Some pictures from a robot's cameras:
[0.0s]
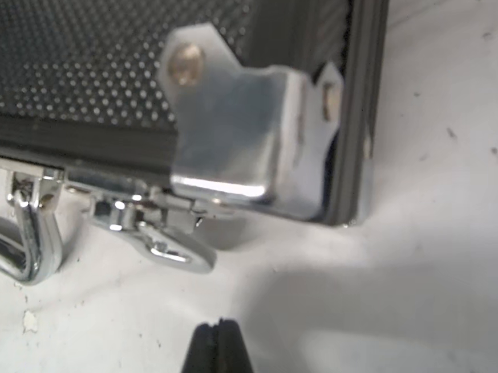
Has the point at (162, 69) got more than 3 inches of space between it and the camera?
No

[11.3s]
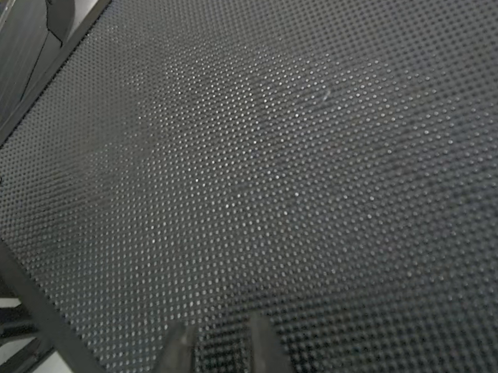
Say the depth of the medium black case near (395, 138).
4.5 inches

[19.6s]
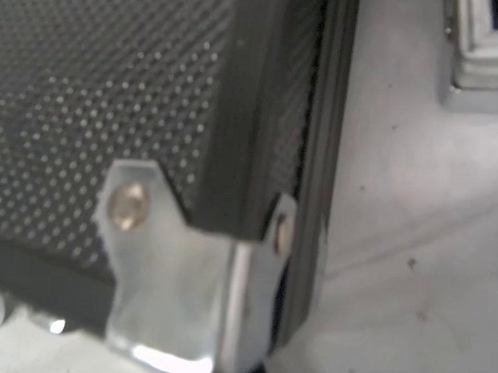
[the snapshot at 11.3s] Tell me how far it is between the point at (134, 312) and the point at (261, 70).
3.3 inches

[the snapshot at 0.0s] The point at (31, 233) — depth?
5.4 inches

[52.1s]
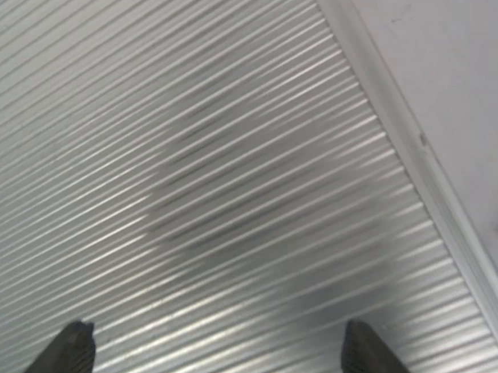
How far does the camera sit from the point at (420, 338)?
4.7 inches

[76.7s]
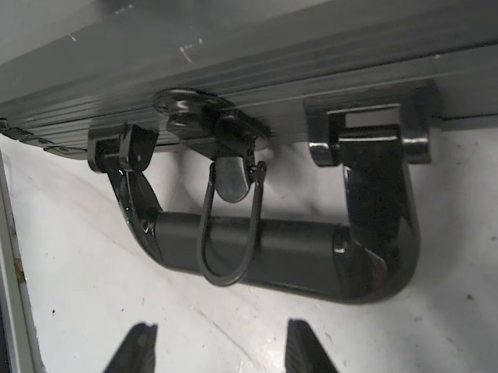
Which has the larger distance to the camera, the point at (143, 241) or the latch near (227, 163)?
The point at (143, 241)

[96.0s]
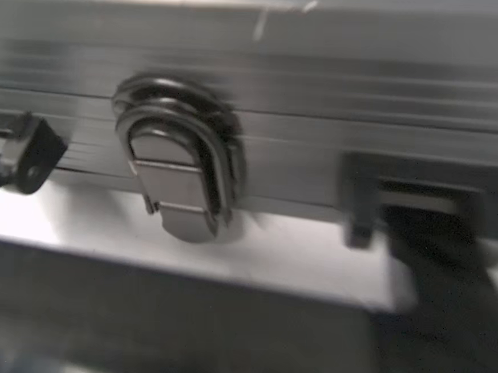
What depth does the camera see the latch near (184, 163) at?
3.4 inches

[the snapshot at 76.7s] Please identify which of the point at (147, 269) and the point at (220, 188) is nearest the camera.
The point at (220, 188)

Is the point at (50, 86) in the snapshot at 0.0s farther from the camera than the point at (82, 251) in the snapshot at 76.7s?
No

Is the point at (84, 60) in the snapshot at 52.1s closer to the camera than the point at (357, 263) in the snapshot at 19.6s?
No

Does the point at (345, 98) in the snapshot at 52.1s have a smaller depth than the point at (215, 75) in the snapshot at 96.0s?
No

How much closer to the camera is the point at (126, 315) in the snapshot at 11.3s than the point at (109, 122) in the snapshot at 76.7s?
2.1 inches

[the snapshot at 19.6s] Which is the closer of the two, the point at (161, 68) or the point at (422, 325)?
The point at (161, 68)

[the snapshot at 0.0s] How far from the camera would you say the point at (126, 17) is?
2.5 inches

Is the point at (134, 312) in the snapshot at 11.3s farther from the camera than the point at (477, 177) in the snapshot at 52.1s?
No

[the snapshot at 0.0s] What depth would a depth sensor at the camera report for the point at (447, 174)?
3.8 inches

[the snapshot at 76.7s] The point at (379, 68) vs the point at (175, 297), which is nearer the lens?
The point at (379, 68)

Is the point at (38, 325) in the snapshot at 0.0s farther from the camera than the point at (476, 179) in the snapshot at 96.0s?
Yes

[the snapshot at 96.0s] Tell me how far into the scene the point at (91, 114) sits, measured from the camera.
3.6 inches

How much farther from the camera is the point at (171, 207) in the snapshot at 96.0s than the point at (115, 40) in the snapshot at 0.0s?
1.6 inches

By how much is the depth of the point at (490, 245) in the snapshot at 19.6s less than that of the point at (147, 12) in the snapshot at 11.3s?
2.6 inches

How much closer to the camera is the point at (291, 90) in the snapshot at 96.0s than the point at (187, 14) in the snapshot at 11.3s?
3.2 inches

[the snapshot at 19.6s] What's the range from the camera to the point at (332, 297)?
4.1 inches

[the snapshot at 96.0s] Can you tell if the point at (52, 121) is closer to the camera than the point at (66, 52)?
No

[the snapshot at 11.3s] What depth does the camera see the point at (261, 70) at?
5.2 inches

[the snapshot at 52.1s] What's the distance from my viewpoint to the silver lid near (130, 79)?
5.0 inches

